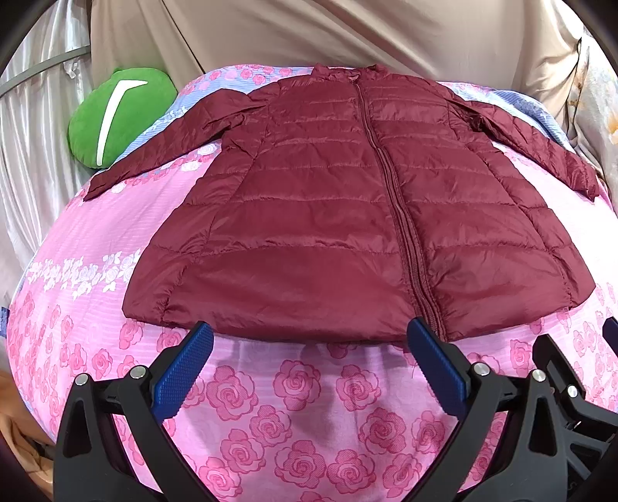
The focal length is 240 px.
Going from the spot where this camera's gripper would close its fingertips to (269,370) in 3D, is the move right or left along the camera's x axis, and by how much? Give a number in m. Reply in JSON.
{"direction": "left", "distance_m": 0.028}

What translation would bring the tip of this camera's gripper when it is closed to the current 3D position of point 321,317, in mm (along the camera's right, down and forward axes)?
(8, 5, 7)

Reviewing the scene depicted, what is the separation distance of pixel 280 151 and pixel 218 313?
0.240m

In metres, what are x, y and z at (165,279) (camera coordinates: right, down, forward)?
(-0.125, 0.026, 0.180)

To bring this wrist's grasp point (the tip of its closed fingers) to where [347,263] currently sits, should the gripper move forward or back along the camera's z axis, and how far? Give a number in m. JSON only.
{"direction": "forward", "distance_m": 0.034}

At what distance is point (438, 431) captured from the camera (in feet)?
0.349

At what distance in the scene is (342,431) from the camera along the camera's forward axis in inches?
4.80

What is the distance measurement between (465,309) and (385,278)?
64mm

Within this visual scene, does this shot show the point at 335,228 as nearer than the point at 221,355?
No

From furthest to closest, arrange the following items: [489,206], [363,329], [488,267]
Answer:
[489,206] → [488,267] → [363,329]

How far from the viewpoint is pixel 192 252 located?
7.75 inches

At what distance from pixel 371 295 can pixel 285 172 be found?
18.3 cm

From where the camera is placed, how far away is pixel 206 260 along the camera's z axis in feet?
0.605

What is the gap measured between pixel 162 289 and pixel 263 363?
10.6 cm

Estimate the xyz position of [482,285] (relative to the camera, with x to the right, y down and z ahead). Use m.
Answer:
(0.132, 0.027, 0.144)

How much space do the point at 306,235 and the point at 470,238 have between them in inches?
5.77

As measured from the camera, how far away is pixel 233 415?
0.134 meters

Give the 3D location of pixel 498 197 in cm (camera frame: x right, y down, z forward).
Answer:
(23.9, -6.7, 22.2)

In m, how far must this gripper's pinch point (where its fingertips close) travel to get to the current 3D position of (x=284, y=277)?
0.037

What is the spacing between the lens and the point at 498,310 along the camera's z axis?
12.9 centimetres

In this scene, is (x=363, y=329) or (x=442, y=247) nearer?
(x=363, y=329)

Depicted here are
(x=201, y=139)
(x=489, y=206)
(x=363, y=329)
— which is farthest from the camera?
(x=201, y=139)

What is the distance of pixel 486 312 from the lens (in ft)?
0.428

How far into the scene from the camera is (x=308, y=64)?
50.1 cm

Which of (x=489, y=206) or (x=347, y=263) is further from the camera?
(x=489, y=206)

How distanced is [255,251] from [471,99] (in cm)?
67.3

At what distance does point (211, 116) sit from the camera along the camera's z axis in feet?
1.336
